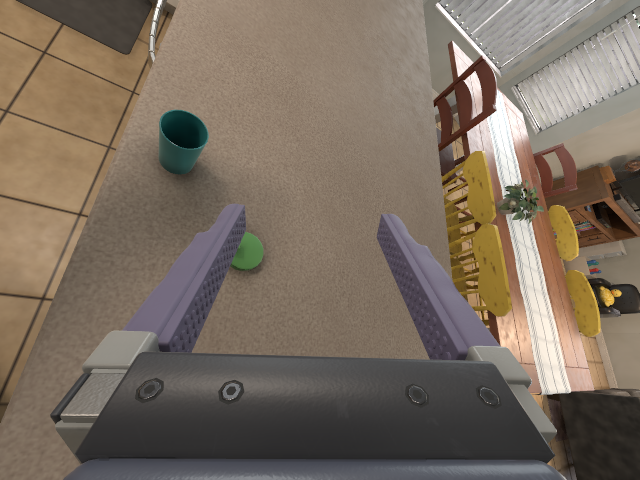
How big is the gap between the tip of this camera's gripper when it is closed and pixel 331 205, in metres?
0.486

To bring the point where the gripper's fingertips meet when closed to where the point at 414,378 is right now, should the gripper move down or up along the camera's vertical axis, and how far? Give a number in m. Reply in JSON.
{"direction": "down", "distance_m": 0.041}

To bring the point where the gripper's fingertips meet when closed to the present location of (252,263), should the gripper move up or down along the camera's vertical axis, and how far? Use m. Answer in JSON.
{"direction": "down", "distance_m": 0.053}

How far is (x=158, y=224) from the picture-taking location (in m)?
0.432

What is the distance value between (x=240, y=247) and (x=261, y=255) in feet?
0.136

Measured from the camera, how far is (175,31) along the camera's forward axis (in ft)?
1.776

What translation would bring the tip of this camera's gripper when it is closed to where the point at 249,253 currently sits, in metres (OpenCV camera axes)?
(-0.120, 0.035, 0.313)

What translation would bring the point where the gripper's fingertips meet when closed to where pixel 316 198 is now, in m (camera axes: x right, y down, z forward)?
(-0.004, -0.084, 0.460)

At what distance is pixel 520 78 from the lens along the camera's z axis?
2.932 metres

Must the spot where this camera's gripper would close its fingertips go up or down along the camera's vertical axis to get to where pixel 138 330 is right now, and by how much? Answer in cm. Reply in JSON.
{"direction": "down", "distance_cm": 3.6}

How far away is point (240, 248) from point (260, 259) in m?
0.041

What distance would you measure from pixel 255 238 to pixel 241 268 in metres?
0.061

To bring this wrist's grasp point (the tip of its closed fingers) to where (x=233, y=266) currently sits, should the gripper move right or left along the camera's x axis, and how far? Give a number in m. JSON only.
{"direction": "left", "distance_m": 0.144}

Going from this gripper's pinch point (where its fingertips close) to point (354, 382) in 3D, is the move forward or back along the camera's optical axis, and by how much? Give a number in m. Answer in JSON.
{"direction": "back", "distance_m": 0.111}

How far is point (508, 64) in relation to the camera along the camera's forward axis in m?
2.862

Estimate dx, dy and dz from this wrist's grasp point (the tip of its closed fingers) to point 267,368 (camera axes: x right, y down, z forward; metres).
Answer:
(-0.007, 0.038, -0.110)

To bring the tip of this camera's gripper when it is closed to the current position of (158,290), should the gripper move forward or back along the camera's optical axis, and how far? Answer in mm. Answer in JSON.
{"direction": "back", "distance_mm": 77}

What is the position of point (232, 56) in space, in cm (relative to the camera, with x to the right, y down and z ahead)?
(-19.3, -40.4, 60.3)

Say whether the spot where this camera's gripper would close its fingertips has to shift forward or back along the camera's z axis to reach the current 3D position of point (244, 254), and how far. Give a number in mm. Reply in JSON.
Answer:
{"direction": "forward", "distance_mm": 308}

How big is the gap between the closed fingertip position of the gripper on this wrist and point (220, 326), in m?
0.349
